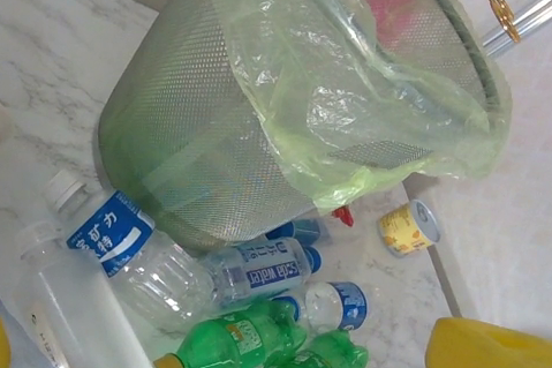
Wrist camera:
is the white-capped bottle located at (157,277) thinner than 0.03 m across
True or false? false
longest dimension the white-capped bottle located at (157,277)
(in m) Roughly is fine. 0.17 m
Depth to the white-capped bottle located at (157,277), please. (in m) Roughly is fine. 0.37 m
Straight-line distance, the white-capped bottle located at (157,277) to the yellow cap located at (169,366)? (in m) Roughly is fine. 0.07 m
